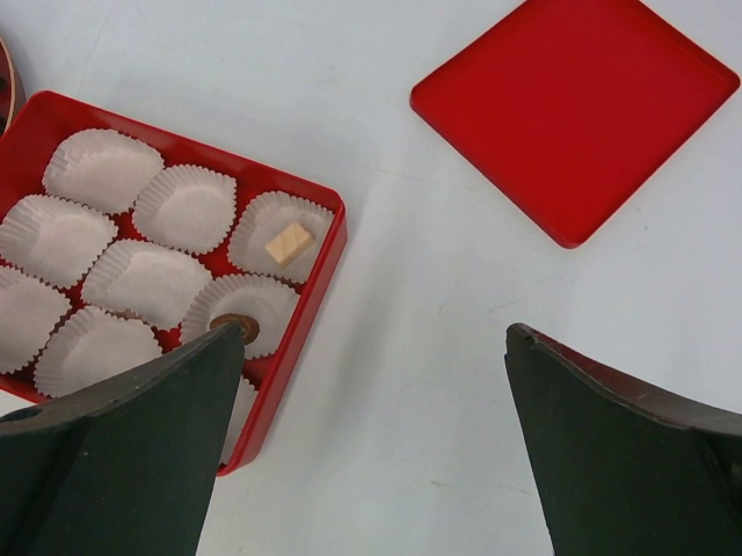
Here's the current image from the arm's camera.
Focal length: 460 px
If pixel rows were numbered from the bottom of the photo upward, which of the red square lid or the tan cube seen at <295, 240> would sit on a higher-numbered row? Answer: the red square lid
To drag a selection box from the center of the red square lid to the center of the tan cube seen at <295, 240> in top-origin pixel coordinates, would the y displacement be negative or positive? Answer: positive
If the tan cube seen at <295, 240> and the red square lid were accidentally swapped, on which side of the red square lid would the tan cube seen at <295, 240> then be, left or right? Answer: right
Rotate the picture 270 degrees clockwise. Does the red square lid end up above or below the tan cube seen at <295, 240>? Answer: above
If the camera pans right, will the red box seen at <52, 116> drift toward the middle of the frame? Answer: no
